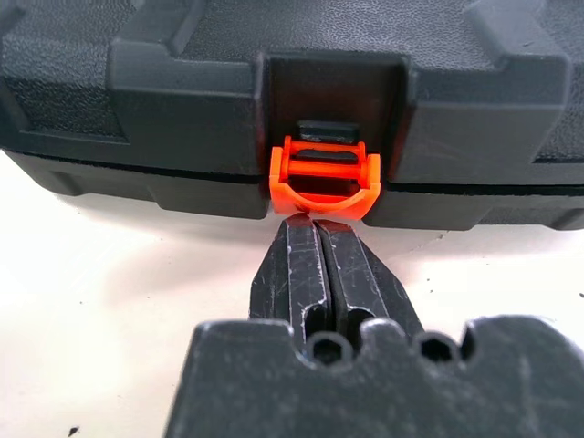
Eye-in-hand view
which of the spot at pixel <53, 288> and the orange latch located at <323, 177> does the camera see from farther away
the spot at pixel <53, 288>

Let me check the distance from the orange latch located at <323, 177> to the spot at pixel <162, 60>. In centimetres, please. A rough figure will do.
roughly 5 centimetres

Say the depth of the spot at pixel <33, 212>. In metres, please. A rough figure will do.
roughly 0.14 metres

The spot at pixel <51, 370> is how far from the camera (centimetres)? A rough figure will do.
roughly 11 centimetres

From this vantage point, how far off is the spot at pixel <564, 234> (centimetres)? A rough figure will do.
roughly 13 centimetres

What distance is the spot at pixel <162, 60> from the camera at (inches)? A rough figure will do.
roughly 3 inches

